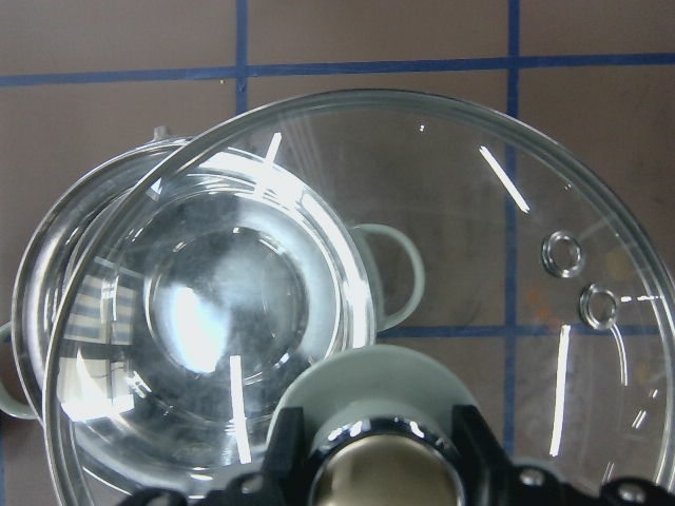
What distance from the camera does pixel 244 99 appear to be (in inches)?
16.96

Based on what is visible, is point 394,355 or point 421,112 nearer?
point 394,355

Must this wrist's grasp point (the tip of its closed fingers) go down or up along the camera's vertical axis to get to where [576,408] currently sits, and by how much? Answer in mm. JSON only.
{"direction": "down", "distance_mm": 76}

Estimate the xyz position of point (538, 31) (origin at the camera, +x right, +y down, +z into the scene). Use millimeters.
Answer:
(167, -188, 417)

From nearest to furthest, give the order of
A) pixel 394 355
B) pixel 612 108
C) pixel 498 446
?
1. pixel 498 446
2. pixel 394 355
3. pixel 612 108

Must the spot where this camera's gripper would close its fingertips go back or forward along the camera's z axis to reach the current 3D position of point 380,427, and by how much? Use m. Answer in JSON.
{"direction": "back", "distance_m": 0.032}

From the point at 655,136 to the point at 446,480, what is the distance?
0.41 m

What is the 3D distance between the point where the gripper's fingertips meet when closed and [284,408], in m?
0.03

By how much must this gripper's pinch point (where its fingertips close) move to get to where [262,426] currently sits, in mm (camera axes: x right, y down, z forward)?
(-57, 39, 113)

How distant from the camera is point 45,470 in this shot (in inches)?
17.83

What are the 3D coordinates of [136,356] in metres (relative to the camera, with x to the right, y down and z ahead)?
(-0.100, 0.052, 0.235)

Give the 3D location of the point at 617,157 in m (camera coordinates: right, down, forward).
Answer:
(0.237, -0.080, 0.420)

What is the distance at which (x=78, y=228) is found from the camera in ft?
1.03

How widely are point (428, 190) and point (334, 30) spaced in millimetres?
163

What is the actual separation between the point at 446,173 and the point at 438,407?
26.5cm

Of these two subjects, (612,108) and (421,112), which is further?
(612,108)

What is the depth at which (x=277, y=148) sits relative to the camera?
24.1 cm

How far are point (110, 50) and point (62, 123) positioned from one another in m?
0.08

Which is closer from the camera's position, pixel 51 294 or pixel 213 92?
pixel 51 294

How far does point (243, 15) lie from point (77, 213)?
0.758ft

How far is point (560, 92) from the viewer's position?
0.42m

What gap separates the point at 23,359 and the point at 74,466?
167 mm

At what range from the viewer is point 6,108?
0.44 meters

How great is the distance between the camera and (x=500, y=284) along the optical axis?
1.419 feet

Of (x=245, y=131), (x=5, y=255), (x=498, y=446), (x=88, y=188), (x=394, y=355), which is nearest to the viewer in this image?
(x=498, y=446)

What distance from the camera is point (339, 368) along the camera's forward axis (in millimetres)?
154

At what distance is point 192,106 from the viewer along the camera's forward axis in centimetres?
43.3
